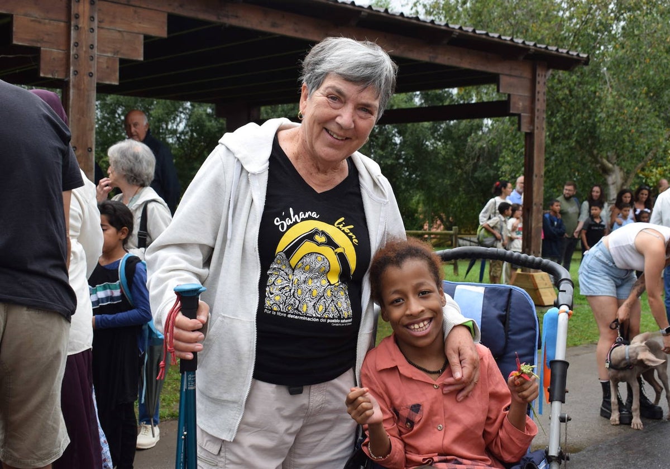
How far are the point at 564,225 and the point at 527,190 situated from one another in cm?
455

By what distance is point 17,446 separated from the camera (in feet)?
8.25

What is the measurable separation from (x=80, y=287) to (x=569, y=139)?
712 inches

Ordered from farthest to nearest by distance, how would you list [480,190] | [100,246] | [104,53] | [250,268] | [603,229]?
[480,190], [603,229], [104,53], [100,246], [250,268]

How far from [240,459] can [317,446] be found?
0.94 ft

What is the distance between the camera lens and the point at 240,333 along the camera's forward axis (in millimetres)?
2131

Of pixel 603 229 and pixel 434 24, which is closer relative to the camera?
pixel 434 24

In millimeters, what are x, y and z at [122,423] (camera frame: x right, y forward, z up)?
(-1198, 3982, -1066)

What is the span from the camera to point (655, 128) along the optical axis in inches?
742

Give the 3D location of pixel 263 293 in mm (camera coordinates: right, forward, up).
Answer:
(-220, 2162, -180)

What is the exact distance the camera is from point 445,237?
89.4 ft

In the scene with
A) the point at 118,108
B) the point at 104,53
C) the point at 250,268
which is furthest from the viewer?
the point at 118,108

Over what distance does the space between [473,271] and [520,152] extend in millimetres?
4364

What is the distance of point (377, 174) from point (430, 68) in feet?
26.7

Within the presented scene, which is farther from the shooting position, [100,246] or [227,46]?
[227,46]

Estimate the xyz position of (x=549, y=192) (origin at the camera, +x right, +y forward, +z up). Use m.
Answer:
(8.59, 28.33, 1.67)

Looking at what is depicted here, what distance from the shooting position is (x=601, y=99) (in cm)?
1869

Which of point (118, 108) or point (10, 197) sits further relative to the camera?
point (118, 108)

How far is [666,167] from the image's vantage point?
72.3 feet

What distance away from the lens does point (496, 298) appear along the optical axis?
306cm

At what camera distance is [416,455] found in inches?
97.2

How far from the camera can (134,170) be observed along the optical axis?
15.1 feet

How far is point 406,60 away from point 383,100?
7.31m
